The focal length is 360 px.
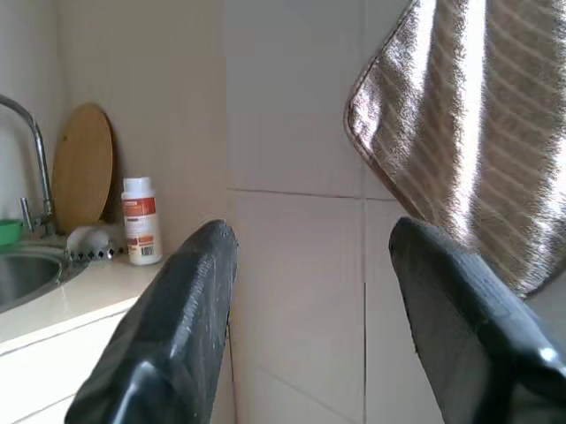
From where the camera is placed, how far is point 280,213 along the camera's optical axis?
17.78 inches

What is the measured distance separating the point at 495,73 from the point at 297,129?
0.20 meters

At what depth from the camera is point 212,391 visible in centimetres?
7.1

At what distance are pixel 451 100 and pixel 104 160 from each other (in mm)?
694

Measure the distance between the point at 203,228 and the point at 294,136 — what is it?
34.3cm

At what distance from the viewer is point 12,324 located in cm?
38.4

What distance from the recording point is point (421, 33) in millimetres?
304

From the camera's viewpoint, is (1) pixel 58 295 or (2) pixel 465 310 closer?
(2) pixel 465 310

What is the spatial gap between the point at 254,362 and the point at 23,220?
634 mm

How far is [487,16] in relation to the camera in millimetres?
282

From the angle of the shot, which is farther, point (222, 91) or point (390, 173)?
point (222, 91)

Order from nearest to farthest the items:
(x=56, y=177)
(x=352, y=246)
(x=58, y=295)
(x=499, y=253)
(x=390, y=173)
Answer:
(x=499, y=253) → (x=390, y=173) → (x=352, y=246) → (x=58, y=295) → (x=56, y=177)

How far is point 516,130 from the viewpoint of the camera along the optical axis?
27.4 centimetres

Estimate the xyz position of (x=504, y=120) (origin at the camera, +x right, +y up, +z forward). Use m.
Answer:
(0.174, 0.069, 0.278)

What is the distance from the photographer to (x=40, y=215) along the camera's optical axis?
82.9 centimetres

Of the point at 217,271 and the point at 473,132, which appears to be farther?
the point at 473,132

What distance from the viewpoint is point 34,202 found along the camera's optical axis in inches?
34.05

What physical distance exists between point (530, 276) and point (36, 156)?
98.8cm

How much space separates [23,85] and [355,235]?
87.1cm

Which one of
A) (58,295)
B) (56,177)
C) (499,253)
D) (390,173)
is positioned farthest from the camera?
(56,177)

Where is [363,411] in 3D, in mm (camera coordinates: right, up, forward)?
(92, -229, 400)

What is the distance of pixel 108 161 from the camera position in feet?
2.46

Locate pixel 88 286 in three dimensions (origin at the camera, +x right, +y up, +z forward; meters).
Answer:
(-0.275, -0.112, 0.507)
